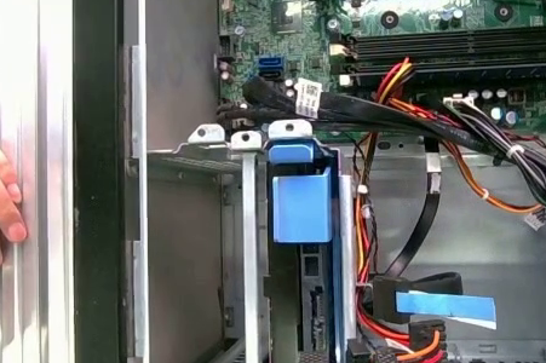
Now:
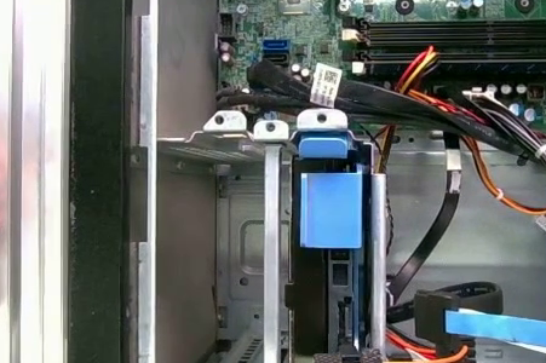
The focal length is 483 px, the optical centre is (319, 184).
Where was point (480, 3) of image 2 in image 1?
[459, 14]
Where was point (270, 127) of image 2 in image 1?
[245, 137]
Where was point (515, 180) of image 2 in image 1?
[505, 181]
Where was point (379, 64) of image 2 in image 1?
[366, 76]
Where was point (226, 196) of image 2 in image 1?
[231, 204]
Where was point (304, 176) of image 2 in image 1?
[275, 179]
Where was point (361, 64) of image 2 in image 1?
[347, 77]
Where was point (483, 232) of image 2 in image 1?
[474, 232]
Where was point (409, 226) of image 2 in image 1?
[401, 227]
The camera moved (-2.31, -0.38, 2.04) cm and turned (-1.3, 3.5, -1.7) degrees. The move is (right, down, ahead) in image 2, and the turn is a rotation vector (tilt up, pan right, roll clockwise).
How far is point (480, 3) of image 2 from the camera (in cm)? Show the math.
Same point in image 1: (459, 14)
Lens distortion: small
Without the rotation = (459, 14) rotated by (1.3, -3.5, 1.7) degrees = (434, 8)
Disparity in x = 434 - 480 = -46 px
Pixels from centre = 434 - 319 = 115 px
Depth = (focal length * move right - pixels from centre * move ahead) / disparity = (483 * (-2.31) - 115 * 2.04) / (-46) = (-1115.73 - 234.6) / (-46) = -1350.33 / (-46) = 29.4 cm
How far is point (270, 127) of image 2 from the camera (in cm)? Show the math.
Same point in image 1: (245, 137)
Lens distortion: small
Without the rotation = (245, 137) rotated by (1.3, -3.5, 1.7) degrees = (216, 123)
Disparity in x = 216 - 270 = -54 px
Pixels from centre = 216 - 319 = -103 px
Depth = (focal length * move right - pixels from centre * move ahead) / disparity = (483 * (-2.31) - (-103) * 2.04) / (-54) = (-1115.73 - (-210.12)) / (-54) = -905.61 / (-54) = 16.8 cm
